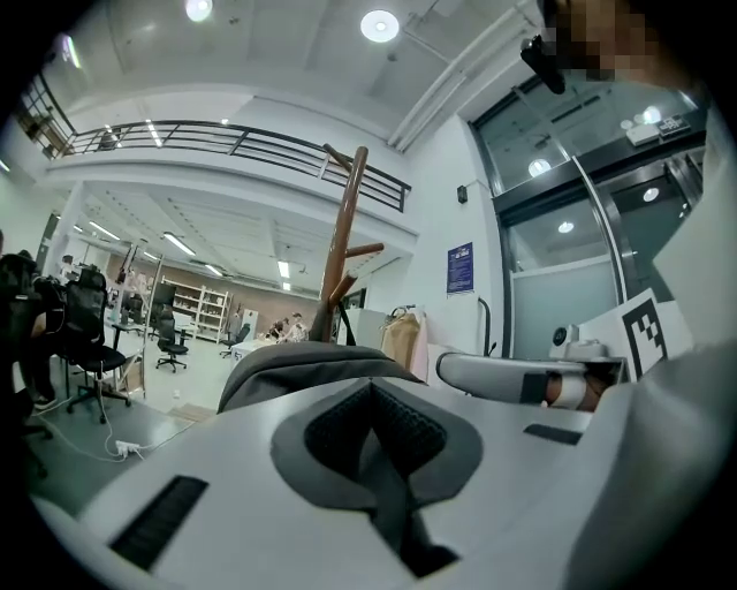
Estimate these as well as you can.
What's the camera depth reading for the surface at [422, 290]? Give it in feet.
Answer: About 6.5 ft.
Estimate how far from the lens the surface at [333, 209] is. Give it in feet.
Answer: About 6.2 ft.
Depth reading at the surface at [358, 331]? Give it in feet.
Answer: About 7.7 ft.
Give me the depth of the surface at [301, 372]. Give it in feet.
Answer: About 0.5 ft.
